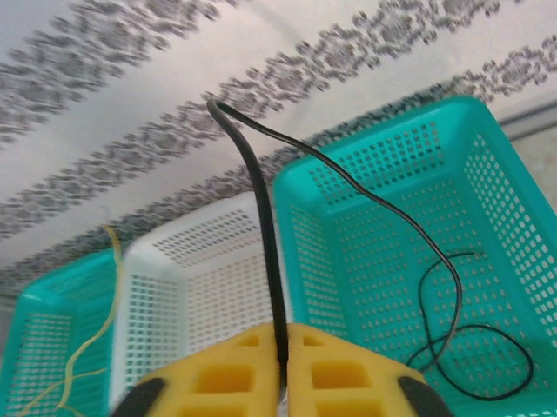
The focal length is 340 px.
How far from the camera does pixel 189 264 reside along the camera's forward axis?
0.576m

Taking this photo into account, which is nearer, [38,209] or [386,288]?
[386,288]

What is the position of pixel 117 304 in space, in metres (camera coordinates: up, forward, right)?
(-0.134, 0.494, -0.234)

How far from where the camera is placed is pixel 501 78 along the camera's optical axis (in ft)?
1.346

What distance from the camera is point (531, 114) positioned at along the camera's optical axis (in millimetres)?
454

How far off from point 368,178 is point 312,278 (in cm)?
16.2

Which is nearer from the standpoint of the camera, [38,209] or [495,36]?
[495,36]

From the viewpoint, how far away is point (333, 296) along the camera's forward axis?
0.439m

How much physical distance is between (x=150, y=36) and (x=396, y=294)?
39.4cm

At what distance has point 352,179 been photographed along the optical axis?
0.466m

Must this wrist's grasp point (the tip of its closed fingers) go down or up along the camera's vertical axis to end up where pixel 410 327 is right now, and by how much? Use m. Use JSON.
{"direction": "down", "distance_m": 0.102}

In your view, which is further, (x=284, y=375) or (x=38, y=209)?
(x=38, y=209)

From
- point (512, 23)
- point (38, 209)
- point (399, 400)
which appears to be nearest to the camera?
point (399, 400)

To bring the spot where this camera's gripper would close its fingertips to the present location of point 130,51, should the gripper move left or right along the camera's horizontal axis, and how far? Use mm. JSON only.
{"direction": "left", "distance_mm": 145}

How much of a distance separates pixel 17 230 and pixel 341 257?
1.790ft

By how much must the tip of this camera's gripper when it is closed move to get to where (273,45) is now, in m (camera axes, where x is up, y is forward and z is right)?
(0.203, 0.249, -0.006)

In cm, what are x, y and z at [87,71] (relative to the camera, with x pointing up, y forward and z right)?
(14.2, 34.3, -19.4)

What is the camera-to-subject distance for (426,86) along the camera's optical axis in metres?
0.409

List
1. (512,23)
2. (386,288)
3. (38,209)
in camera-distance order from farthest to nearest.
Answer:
(38,209) > (386,288) > (512,23)

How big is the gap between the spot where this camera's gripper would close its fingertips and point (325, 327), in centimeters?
32.3

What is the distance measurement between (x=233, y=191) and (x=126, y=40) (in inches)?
10.91

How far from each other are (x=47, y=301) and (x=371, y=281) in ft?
1.956

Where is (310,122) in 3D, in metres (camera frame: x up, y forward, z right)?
(0.116, 0.443, 0.041)

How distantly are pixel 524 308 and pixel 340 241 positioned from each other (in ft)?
0.735

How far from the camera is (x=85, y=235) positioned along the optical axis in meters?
0.622

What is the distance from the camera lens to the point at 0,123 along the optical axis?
0.385 metres

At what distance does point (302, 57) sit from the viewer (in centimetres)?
35.8
